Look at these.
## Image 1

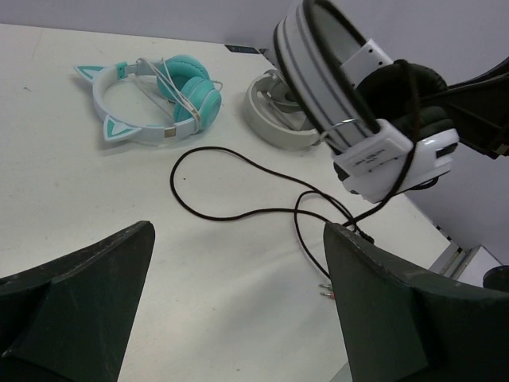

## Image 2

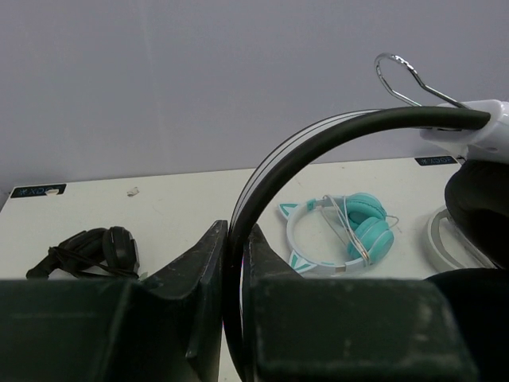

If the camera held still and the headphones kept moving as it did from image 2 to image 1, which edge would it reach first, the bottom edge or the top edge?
the top edge
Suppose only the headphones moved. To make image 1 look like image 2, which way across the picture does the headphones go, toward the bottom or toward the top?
toward the bottom
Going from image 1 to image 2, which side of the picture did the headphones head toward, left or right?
right
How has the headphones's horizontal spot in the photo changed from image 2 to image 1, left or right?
left
